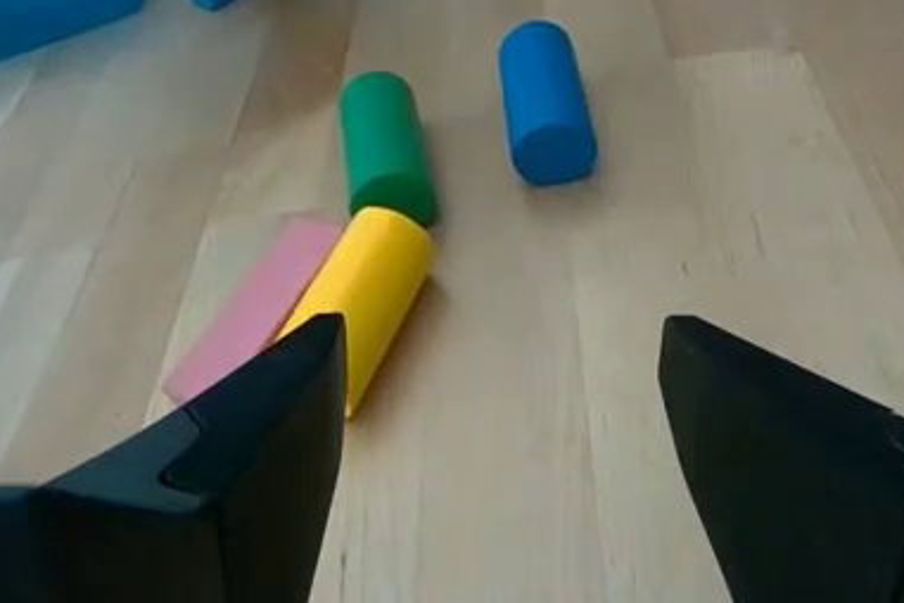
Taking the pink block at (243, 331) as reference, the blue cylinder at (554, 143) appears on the right side in the photo.
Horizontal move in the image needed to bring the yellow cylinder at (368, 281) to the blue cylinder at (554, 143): right.
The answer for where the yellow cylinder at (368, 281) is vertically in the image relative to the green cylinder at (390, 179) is down.
